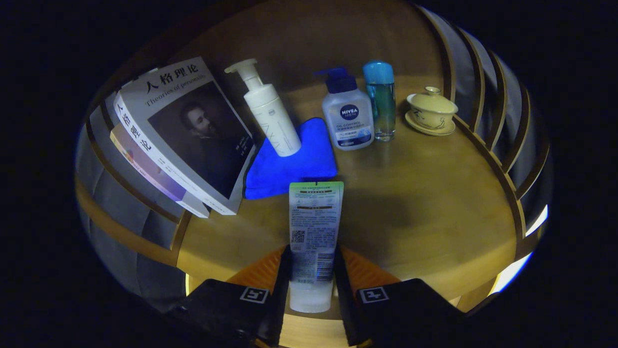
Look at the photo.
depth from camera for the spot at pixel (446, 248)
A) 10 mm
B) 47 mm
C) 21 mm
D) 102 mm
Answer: D
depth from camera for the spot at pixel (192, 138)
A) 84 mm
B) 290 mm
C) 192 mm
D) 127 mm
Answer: C
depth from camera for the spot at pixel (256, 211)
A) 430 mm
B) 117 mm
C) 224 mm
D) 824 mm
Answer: C
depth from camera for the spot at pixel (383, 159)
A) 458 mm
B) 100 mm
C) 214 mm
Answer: C
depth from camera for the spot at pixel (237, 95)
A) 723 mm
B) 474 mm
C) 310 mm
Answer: C
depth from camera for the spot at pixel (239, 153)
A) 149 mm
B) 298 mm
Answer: B
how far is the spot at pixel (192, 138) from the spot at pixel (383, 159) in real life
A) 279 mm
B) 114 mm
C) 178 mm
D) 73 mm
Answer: A
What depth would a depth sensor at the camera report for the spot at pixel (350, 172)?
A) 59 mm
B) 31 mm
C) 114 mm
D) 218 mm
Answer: D
